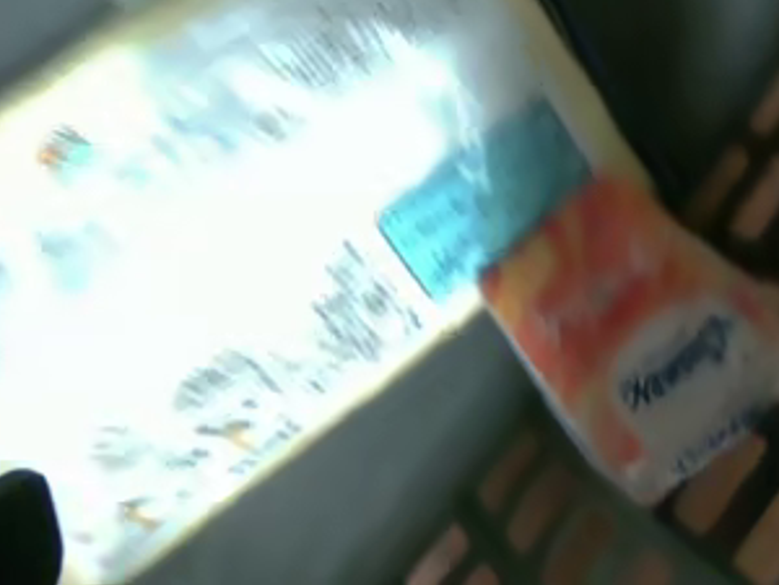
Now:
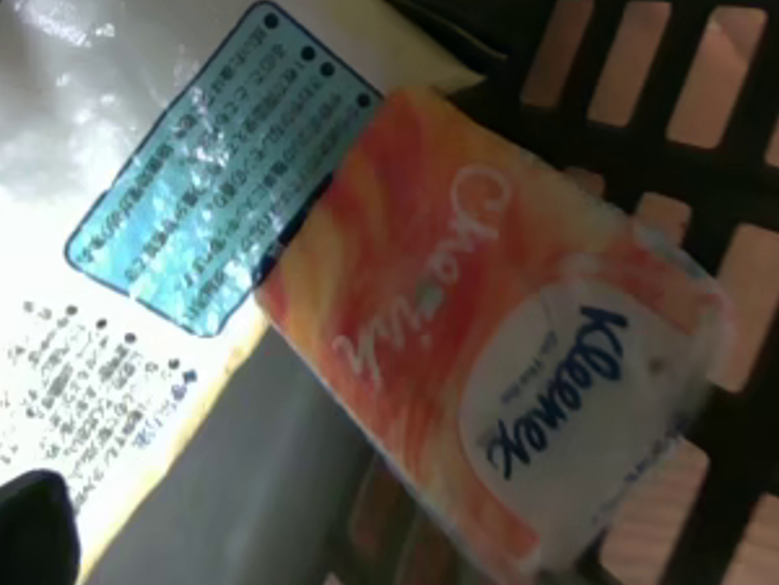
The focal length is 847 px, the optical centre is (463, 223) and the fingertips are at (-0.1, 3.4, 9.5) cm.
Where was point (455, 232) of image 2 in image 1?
[629, 263]
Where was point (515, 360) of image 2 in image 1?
[655, 340]
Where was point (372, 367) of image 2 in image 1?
[555, 336]
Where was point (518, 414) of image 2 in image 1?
[649, 372]
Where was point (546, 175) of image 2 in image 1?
[696, 241]
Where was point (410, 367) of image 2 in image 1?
[581, 339]
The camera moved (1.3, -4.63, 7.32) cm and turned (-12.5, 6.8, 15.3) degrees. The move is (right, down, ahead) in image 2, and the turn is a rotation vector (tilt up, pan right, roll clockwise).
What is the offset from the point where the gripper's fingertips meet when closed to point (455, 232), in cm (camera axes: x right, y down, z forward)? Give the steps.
In image 1: (629, 263)
Lens distortion: small
Corrected for the turn = (629, 263) rotated by (12.5, -6.8, -15.3) degrees = (509, 47)
Shift in y = 47 - 232 = -185 px
Pixels from centre = 47 - 223 = -176 px
Depth = (focal length * move down - pixels from centre * move ahead) / shift = (847 * (-4.63) - (-176) * 7.32) / (-185) = (-3921.61 - (-1288.32)) / (-185) = -2633.29 / (-185) = 14.2 cm
Right of the camera = (x - centre x) * depth / focal length = (455 - 463) * 14.2 / 847 = -0.1 cm
Down from the camera = (y - centre y) * depth / focal length = (232 - 223) * 14.2 / 847 = 0.2 cm
Offset = (right, down, depth) - fingertips = (-0.1, 0.2, 14.2) - (-0.1, 3.4, 9.5) = (0.0, -3.2, 4.7) cm
Would the fingertips close on that exact spot? no
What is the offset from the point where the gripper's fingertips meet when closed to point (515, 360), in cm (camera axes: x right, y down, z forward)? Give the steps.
In image 1: (655, 340)
Lens distortion: small
Corrected for the turn = (655, 340) rotated by (12.5, -6.8, -15.3) degrees = (551, 115)
Shift in y = 115 - 360 = -245 px
Pixels from centre = 115 - 223 = -108 px
Depth = (focal length * move down - pixels from centre * move ahead) / shift = (847 * (-4.63) - (-108) * 7.32) / (-245) = (-3921.61 - (-790.56)) / (-245) = -3131.05 / (-245) = 12.8 cm
Right of the camera = (x - centre x) * depth / focal length = (515 - 463) * 12.8 / 847 = 0.8 cm
Down from the camera = (y - centre y) * depth / focal length = (360 - 223) * 12.8 / 847 = 2.1 cm
Offset = (right, down, depth) - fingertips = (0.8, 2.1, 12.8) - (-0.1, 3.4, 9.5) = (0.9, -1.3, 3.3) cm
Would the fingertips close on that exact spot? no
